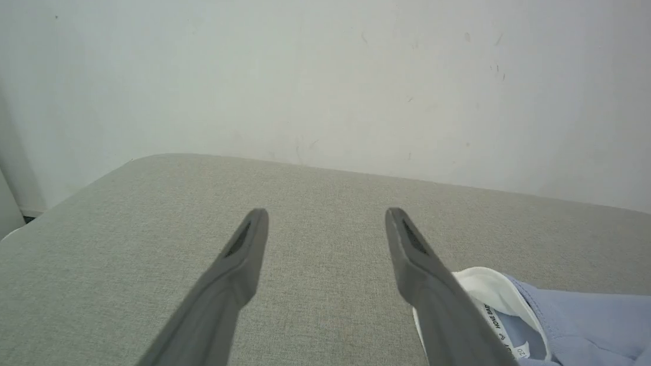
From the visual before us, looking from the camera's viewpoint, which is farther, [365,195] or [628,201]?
[628,201]

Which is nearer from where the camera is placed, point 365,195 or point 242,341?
point 242,341

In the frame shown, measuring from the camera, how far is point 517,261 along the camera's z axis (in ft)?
1.057

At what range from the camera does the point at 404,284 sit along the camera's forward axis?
3.15 inches

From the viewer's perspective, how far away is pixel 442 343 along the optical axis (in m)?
0.061

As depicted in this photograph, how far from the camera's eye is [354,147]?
26.78 inches

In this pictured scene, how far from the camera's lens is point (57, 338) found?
0.231 metres

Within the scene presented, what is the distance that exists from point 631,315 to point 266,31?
67.5cm

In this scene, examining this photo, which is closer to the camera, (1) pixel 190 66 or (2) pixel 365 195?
(2) pixel 365 195

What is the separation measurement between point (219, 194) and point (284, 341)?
0.243 m

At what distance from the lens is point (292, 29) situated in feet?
1.845

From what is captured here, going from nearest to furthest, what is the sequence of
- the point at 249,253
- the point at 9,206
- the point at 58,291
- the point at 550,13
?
the point at 249,253 < the point at 58,291 < the point at 550,13 < the point at 9,206

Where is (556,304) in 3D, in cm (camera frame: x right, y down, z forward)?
(21.6, 11.5, 26.3)

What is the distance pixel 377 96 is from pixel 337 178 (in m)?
0.239

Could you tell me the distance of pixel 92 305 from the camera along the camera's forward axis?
25.5 centimetres

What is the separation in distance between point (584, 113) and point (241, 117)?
76.2 cm

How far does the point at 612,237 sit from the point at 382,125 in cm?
43.4

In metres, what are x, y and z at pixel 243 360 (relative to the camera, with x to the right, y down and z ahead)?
(-0.061, 0.133, 0.222)

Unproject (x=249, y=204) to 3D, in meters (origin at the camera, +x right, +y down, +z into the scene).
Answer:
(-0.101, 0.028, 0.390)

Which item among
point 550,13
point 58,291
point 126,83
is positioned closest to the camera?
point 58,291

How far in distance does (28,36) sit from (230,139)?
472mm

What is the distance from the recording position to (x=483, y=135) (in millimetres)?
641

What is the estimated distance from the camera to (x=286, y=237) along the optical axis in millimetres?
330
